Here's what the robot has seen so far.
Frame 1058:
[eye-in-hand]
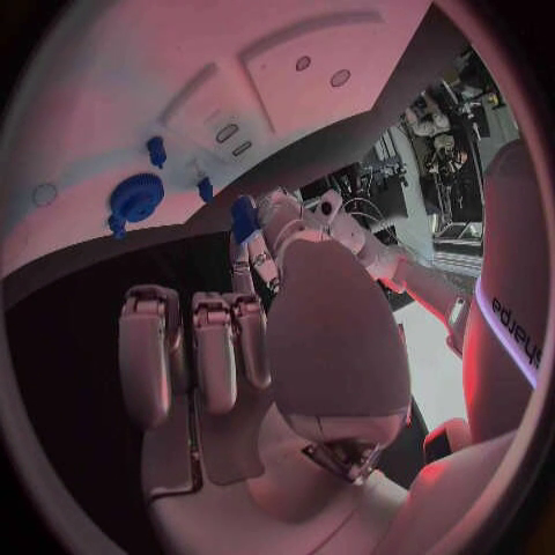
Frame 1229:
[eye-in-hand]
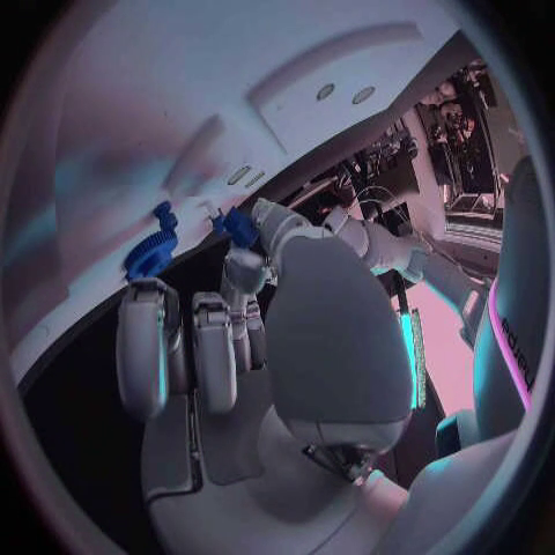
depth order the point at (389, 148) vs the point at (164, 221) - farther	The point at (389, 148).
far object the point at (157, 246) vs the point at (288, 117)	The point at (157, 246).
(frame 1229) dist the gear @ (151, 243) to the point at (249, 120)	11.6 cm.
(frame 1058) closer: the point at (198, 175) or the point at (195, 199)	The point at (198, 175).
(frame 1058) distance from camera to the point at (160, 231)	25.5 cm.
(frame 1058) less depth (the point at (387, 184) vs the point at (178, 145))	The point at (178, 145).
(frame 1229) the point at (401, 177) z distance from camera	90.7 cm.
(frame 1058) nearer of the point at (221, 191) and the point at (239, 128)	The point at (239, 128).
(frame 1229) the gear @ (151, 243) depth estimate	11.4 cm.
